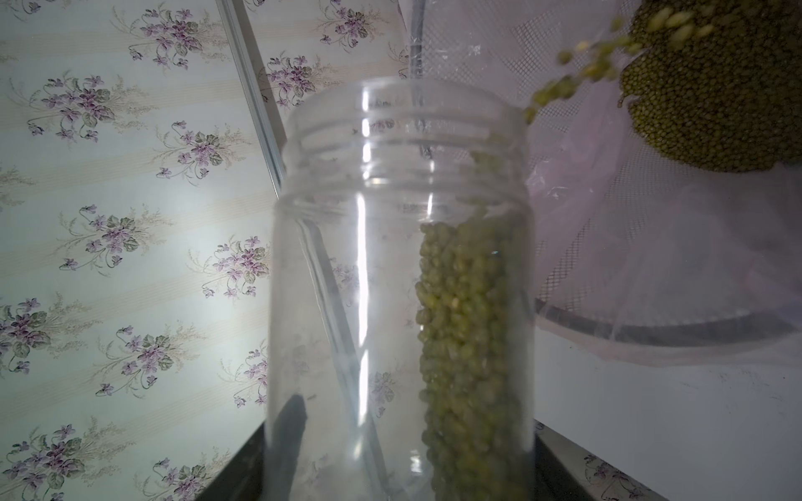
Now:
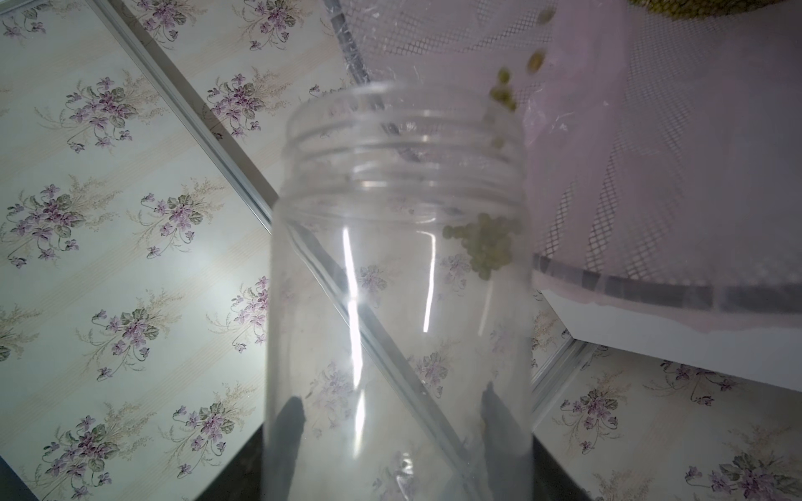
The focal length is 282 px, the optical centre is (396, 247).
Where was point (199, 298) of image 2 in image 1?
[188, 231]
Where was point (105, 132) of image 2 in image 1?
[166, 53]
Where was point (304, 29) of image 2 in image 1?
[372, 44]
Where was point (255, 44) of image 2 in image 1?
[326, 38]
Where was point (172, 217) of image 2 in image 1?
[194, 149]
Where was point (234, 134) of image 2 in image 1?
[279, 103]
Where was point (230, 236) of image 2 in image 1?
[240, 188]
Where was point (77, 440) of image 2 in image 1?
[12, 317]
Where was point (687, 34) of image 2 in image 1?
[667, 169]
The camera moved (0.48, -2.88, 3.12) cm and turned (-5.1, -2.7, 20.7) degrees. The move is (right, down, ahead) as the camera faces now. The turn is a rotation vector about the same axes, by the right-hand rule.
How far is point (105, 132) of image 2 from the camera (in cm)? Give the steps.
In image 1: (166, 53)
Lens distortion: small, but non-square pixels can throw off triangulation
Depth ≈ 52.7 cm
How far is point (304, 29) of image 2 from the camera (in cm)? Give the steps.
In image 1: (372, 44)
Lens distortion: small, but non-square pixels can throw off triangulation
Depth ≈ 61.7 cm
